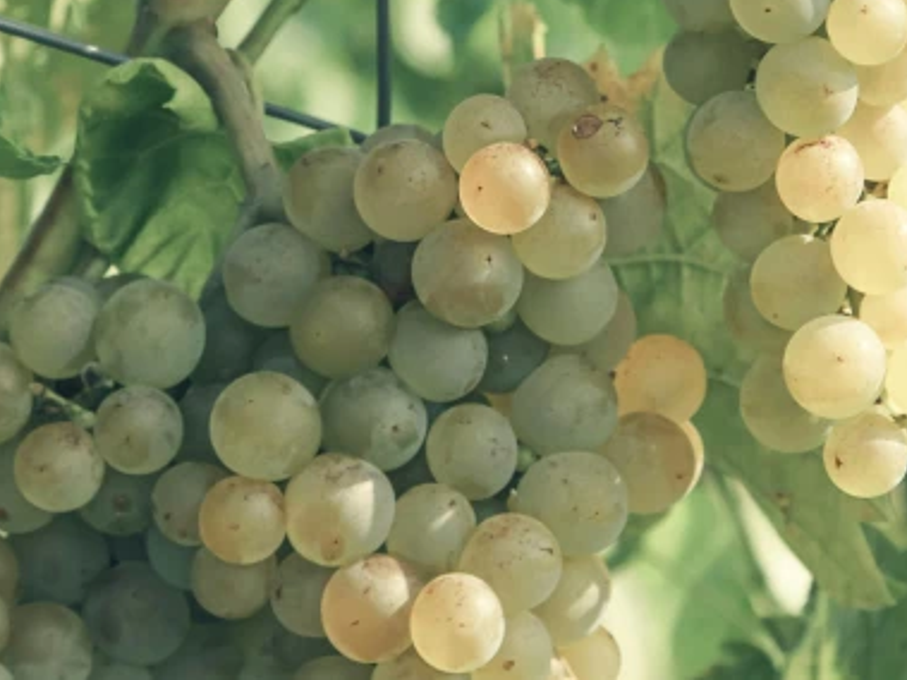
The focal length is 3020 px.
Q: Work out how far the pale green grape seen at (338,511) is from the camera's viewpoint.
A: around 404 millimeters
